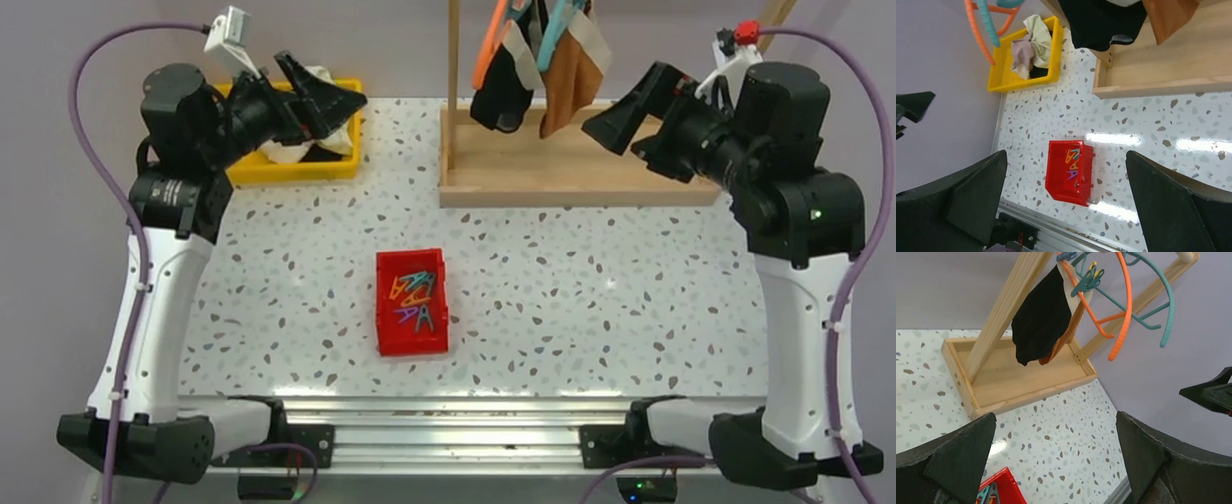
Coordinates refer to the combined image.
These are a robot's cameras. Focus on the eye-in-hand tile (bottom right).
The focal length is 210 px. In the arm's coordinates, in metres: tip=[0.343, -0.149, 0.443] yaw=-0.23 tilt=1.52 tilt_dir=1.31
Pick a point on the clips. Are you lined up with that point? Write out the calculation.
Clips: pixel (1087, 281)
Spot straight below the gripper: (941, 497)
Gap right in the image ≈ 0.070 m
Gap up in the image ≈ 0.306 m
Image right, in the arm's axes = (cos(yaw), sin(yaw)) = (cos(-0.23), sin(-0.23)) = (0.974, -0.228)
Image up, in the arm's axes = (-sin(yaw), cos(yaw)) = (0.228, 0.974)
Move = gap right × image right + gap up × image up = 0.070 × (0.974, -0.228) + 0.306 × (0.228, 0.974) = (0.138, 0.282) m
Goal = tip + move = (0.343, -0.149) + (0.138, 0.282) = (0.481, 0.133) m
Distance to move = √(0.138² + 0.282²) = 0.314 m
Lined up (within 0.02 m)? 0.314 ≥ 0.02, so no
